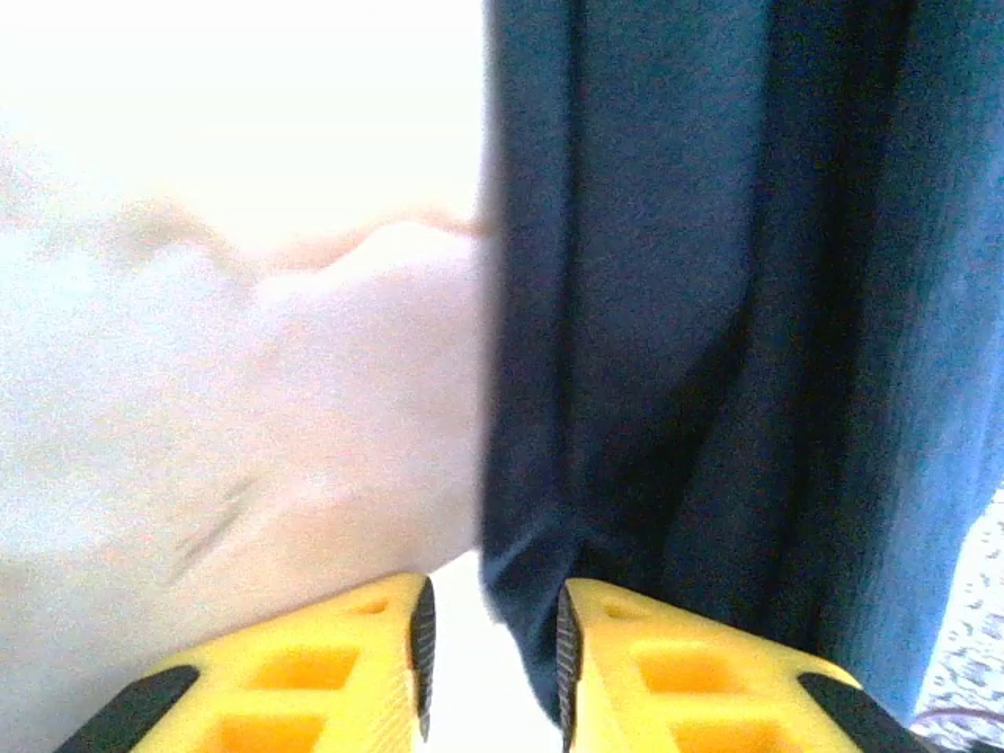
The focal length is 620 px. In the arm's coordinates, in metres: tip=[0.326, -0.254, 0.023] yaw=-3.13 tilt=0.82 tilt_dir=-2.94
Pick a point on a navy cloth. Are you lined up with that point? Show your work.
Navy cloth: pixel (747, 427)
Spot straight below the gripper: (454, 580)
Offset right in the image ~ 0.031 m
Offset up in the image ~ 0.027 m
Image right, in the arm's axes = (cos(yaw), sin(yaw)) = (cos(-3.13), sin(-3.13)) = (-1.000, -0.012)
Image up, in the arm's axes = (-sin(yaw), cos(yaw)) = (0.012, -1.000)
Move = offset right * image right + offset up * image up = 0.031 * (-1.000, -0.012) + 0.027 * (0.012, -1.000) = (-0.031, -0.027) m
Goal = tip + move = (0.326, -0.254) + (-0.031, -0.027) = (0.295, -0.281) m
Length of the move = sqrt((-0.031)**2 + (-0.027)**2) = 0.041 m
Lined up (within 0.02 m)? 0.041 >= 0.02, so no
